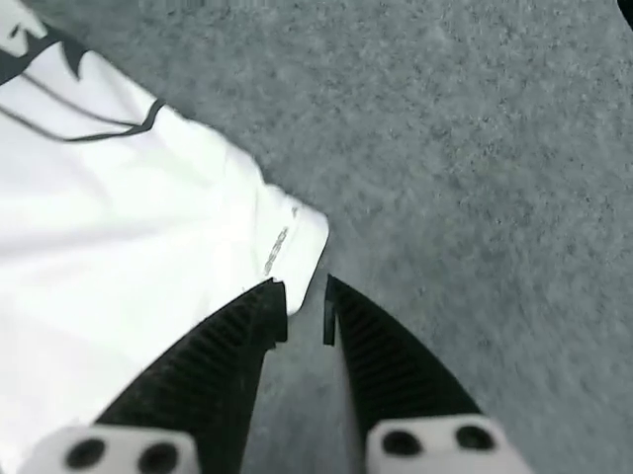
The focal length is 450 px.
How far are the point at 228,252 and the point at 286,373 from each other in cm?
8.3

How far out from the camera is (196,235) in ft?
0.799

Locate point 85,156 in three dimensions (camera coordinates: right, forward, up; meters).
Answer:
(-0.113, 0.226, 0.037)

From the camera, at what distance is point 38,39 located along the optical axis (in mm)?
215

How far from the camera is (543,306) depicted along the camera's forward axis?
314mm

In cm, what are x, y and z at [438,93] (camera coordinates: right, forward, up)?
(7.6, 26.9, 8.2)

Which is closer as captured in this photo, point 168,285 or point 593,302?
point 168,285

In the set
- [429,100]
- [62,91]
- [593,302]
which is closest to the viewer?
[62,91]

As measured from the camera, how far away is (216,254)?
0.247 m

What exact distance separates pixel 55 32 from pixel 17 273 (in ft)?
0.393

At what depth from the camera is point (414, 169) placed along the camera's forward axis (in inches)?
10.71

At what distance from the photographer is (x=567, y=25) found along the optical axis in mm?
283

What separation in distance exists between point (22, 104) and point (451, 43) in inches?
9.14

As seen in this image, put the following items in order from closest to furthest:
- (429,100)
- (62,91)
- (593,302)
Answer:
(62,91) → (429,100) → (593,302)

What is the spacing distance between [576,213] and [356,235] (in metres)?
0.159

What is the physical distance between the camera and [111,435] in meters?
0.074

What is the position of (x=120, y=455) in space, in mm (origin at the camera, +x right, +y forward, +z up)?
(-30, 70, -35)

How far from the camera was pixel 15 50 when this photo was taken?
0.213 meters

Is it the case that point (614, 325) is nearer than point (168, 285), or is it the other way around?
point (168, 285)

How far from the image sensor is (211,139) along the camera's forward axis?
240 millimetres

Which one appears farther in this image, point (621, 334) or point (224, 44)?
point (621, 334)

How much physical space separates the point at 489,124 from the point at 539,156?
1.72 inches
